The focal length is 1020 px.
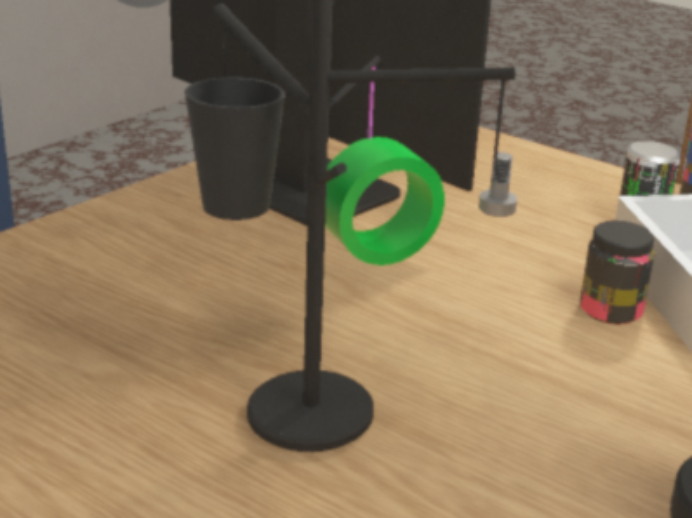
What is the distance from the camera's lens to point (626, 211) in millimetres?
1184

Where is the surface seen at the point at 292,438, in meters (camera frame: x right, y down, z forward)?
(-0.043, 0.151, 0.871)

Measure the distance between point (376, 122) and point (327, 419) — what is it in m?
0.467

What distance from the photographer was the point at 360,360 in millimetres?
1005

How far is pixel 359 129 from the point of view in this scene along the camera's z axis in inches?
49.94

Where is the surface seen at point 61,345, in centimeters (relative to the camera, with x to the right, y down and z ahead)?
(-26.9, 8.2, 101.8)

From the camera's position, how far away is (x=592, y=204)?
1370mm

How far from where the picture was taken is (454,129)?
115.8 cm

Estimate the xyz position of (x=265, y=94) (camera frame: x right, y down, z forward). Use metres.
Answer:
(-0.068, -0.139, 0.871)

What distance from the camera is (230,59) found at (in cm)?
140.2

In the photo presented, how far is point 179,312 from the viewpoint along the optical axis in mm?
1079

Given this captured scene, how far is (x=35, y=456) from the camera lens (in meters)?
0.868

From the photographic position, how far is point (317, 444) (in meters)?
0.870
